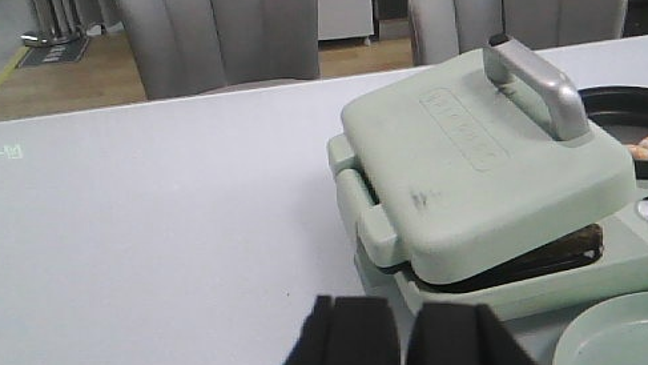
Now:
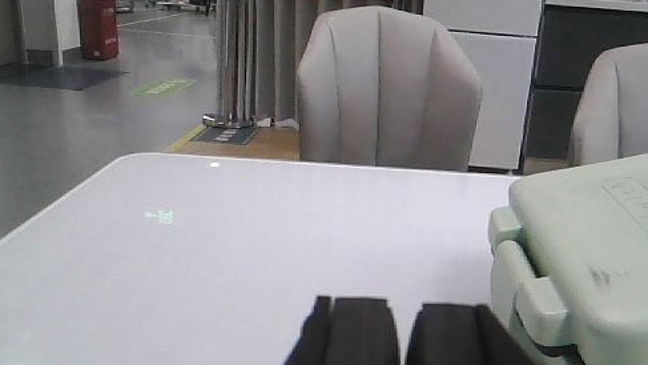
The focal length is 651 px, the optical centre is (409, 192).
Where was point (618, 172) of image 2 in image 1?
[432, 82]
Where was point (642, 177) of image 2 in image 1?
[452, 86]
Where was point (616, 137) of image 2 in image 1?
[451, 5]
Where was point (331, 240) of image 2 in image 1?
[187, 188]
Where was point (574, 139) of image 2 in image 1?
[411, 14]
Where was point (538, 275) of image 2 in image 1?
[373, 200]
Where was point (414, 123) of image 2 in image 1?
[254, 18]
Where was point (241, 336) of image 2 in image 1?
[118, 311]
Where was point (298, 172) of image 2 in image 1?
[136, 116]
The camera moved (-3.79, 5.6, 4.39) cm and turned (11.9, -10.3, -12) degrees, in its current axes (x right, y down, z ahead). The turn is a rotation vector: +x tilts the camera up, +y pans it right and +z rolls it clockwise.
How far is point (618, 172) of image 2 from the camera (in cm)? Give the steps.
Same point in image 1: (432, 82)
Lens distortion: small
Corrected for the turn = (432, 82) rotated by (-11.9, 10.3, 12) degrees = (558, 236)
Disparity in y = 236 - 172 = 64 px
Pixels from centre = 236 - 192 = 44 px
Depth = (focal length * move down - pixels from centre * move ahead) / disparity = (651 * 5.6 - 44 * 4.39) / 64 = (3645.6 - 193.16) / 64 = 3452.44 / 64 = 53.9 cm
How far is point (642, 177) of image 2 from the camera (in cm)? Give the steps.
Same point in image 1: (452, 86)
Lens distortion: small
Corrected for the turn = (452, 86) rotated by (-11.9, 10.3, 12) degrees = (578, 244)
Disparity in y = 244 - 177 = 67 px
Pixels from centre = 244 - 192 = 52 px
Depth = (focal length * move down - pixels from centre * move ahead) / disparity = (651 * 5.6 - 52 * 4.39) / 67 = (3645.6 - 228.28) / 67 = 3417.32 / 67 = 51.0 cm
